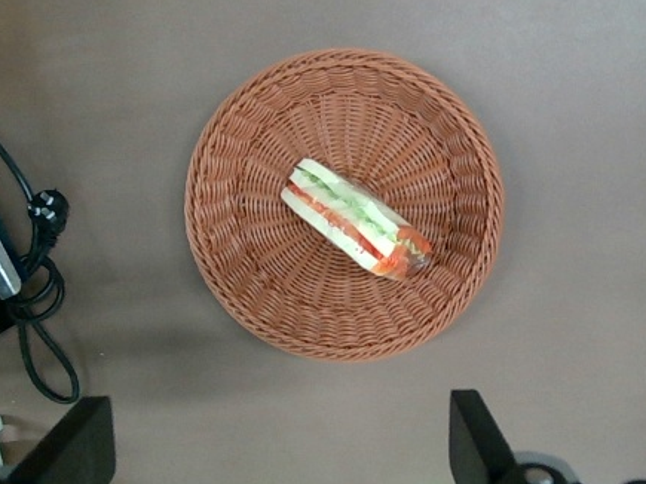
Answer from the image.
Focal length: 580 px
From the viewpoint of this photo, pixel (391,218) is 47.5 centimeters away.
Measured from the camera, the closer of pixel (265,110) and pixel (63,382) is pixel (265,110).
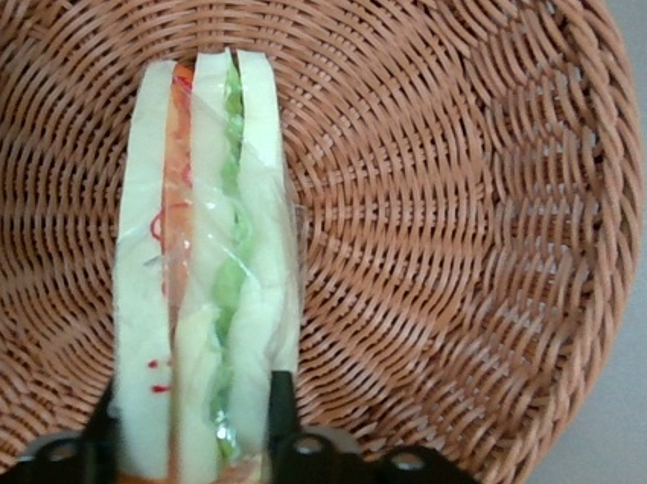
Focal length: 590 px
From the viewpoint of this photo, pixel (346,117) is 23.8 centimeters away.
